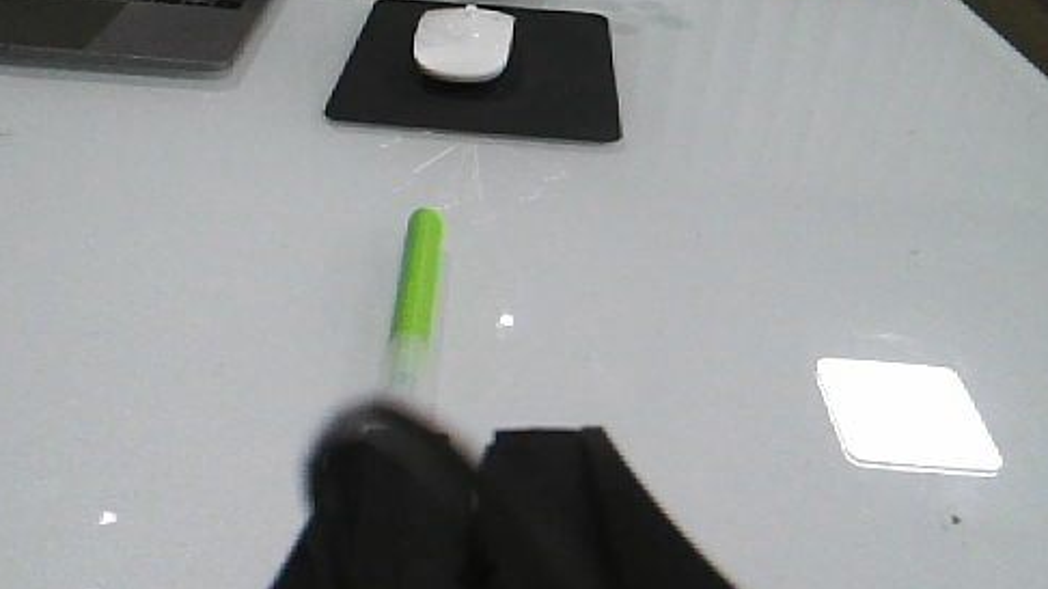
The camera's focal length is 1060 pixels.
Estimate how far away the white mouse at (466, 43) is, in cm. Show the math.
True size: about 5.7 cm
Edge pixels: (415, 43), (509, 43)
Apparent size = 509 - 415 = 94 px
Distance = focal length * true size / apparent size = 1060 * 5.7 / 94 = 64.3 cm
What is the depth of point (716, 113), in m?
0.616
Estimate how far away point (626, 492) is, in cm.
10.1
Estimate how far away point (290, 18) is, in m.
0.714
